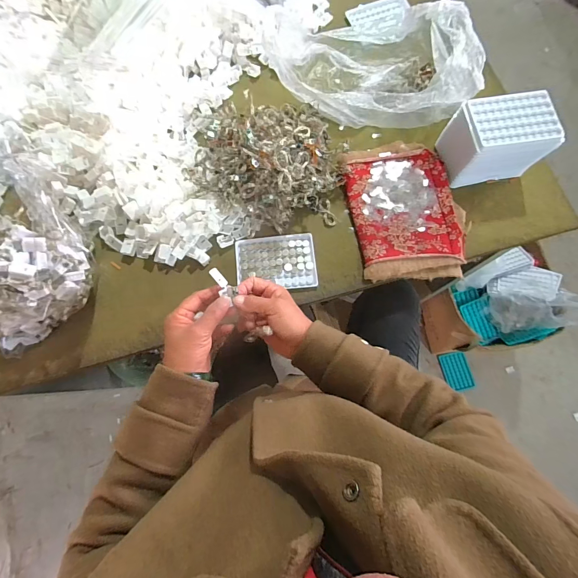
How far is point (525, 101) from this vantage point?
0.485 metres

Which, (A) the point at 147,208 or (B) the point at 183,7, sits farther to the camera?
(B) the point at 183,7

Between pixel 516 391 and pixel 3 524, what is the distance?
170.0cm

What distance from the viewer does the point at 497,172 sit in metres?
0.540

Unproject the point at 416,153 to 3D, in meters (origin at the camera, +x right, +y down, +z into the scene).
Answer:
(0.217, -0.232, 0.554)

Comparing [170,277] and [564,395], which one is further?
[564,395]

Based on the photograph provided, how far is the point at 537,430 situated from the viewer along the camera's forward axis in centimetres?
113.6

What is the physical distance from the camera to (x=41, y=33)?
0.624 metres

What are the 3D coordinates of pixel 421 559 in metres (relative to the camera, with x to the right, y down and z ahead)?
(0.063, 0.129, 0.155)

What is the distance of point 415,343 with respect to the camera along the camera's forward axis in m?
0.565

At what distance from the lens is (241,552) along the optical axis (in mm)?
205

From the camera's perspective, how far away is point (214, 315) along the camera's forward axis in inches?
16.01

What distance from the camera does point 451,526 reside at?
198 millimetres

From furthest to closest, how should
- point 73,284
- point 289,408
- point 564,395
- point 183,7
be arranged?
1. point 564,395
2. point 183,7
3. point 73,284
4. point 289,408

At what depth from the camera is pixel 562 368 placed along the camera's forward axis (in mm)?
1075

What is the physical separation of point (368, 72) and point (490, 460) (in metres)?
0.589

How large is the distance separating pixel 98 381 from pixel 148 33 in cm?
85.6

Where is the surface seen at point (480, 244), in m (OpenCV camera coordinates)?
(0.318, -0.075, 0.542)

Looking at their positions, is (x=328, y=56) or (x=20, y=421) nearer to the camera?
(x=328, y=56)

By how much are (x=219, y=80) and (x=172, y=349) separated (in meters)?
0.532

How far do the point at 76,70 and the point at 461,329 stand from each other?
1.057 metres

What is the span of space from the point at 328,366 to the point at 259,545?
0.698 feet

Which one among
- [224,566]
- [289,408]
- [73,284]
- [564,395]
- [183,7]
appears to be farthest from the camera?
[564,395]
